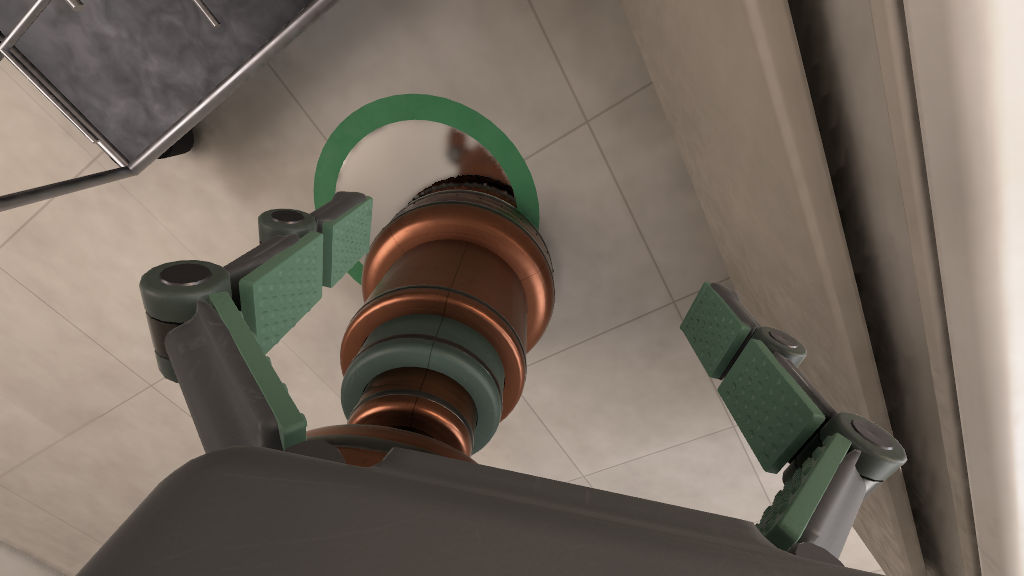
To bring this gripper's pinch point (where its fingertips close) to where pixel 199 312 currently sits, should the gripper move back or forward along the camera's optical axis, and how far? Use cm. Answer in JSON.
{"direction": "back", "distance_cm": 8.5}

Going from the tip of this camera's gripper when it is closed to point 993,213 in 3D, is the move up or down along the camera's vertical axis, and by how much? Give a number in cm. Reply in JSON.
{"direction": "up", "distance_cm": 3.8}

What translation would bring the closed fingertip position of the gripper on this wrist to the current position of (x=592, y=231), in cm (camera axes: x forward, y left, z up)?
(97.4, -21.7, 15.0)

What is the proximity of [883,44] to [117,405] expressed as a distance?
2.30 meters

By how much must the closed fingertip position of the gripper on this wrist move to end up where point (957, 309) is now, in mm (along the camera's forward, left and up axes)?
(149, -341, -26)

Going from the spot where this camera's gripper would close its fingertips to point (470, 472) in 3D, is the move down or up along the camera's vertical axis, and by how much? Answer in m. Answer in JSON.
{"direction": "down", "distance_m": 0.033}

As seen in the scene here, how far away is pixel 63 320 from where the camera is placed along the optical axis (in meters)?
1.39

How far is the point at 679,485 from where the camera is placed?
5.378 ft

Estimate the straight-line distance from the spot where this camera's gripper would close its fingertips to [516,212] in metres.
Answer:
0.93

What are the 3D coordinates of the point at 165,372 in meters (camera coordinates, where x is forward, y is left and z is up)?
(0.094, 0.081, -0.020)

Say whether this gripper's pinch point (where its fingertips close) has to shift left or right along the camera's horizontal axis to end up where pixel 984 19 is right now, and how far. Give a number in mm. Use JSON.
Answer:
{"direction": "right", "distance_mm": 235}

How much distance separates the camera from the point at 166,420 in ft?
5.27

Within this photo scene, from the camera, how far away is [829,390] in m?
0.71

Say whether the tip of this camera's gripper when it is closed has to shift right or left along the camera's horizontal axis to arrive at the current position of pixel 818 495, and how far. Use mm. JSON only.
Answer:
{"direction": "right", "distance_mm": 51}

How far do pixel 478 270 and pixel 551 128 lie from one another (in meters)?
0.43

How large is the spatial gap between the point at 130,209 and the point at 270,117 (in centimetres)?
55.4

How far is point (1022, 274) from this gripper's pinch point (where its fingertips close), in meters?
0.35

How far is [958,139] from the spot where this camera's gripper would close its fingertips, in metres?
0.29

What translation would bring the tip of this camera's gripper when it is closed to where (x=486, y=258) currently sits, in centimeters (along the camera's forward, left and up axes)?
(75.3, 6.8, 5.8)

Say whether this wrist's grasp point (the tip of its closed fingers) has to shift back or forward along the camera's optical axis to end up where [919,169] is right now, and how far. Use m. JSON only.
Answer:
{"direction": "forward", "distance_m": 0.122}
